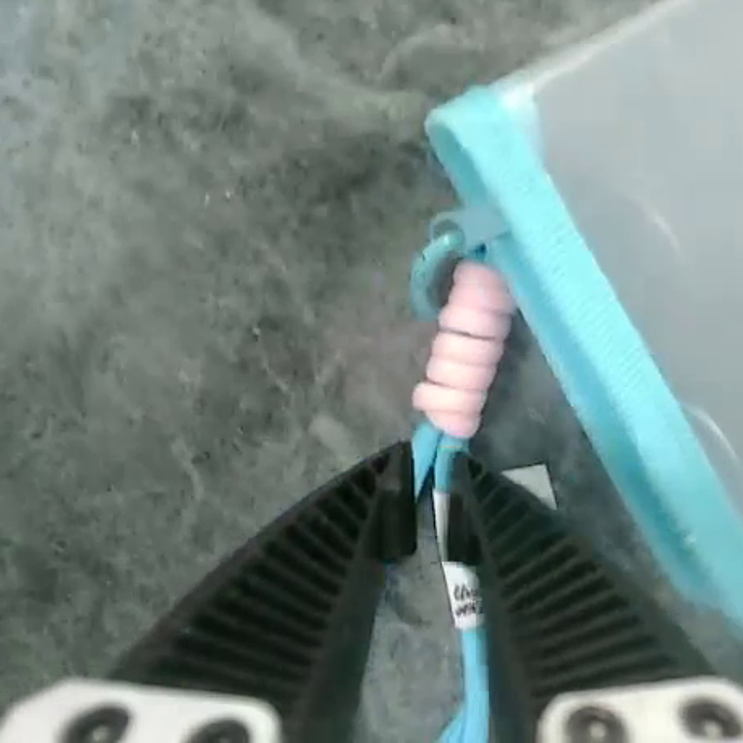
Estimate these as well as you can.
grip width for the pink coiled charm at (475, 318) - 1.3 cm
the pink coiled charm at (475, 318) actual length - 3.3 cm
